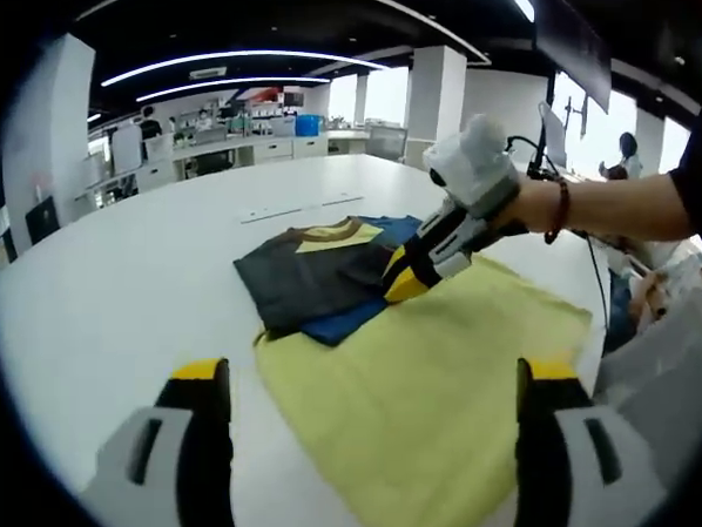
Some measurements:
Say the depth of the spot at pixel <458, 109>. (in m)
3.69m
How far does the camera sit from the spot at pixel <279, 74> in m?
5.29m
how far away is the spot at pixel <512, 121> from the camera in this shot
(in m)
3.46m
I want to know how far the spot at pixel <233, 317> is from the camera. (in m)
0.24m
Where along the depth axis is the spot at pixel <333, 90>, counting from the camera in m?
6.13m
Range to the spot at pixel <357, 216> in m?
0.49m
